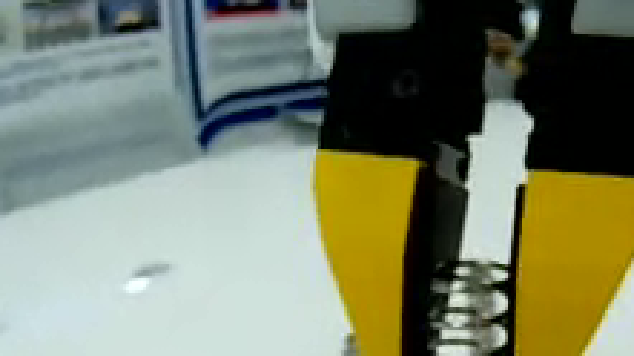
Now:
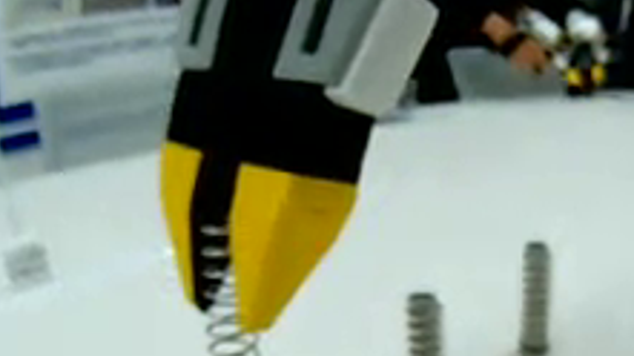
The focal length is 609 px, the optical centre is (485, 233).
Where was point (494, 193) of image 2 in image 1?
hidden
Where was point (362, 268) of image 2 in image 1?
[312, 296]
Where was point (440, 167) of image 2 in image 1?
hidden
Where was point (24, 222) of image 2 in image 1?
out of view
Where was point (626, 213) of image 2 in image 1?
hidden
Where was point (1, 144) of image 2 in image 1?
out of view
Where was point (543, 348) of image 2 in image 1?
out of view
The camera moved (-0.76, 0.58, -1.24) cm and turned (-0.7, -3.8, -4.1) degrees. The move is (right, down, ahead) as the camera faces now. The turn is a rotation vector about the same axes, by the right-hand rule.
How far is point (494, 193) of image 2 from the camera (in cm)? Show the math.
Match in image 1: hidden, so can't triangulate
Estimated depth: about 62.0 cm
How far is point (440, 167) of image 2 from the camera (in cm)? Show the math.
Match in image 1: hidden, so can't triangulate
Estimated depth: about 74.5 cm
